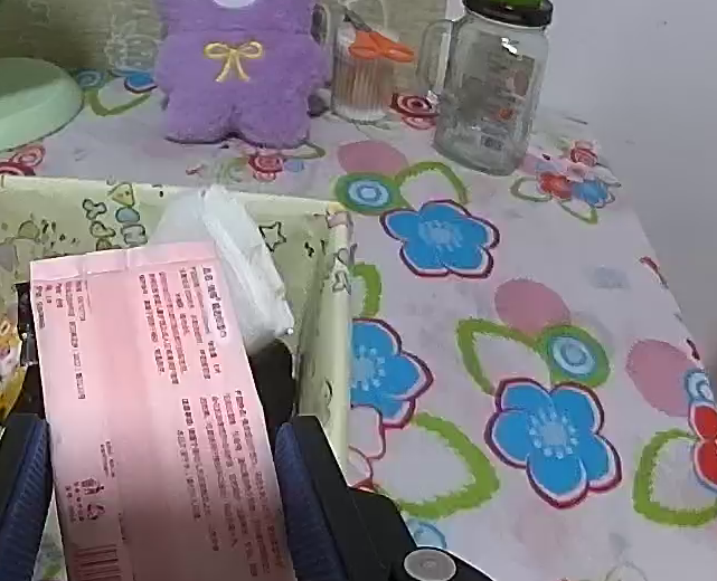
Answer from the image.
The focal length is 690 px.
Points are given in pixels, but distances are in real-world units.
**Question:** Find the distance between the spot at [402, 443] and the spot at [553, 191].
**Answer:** 29.4 centimeters

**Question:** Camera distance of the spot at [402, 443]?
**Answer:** 34.2 centimeters

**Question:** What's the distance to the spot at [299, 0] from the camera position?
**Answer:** 51.6 centimeters

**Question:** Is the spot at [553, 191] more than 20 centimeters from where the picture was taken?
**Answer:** yes

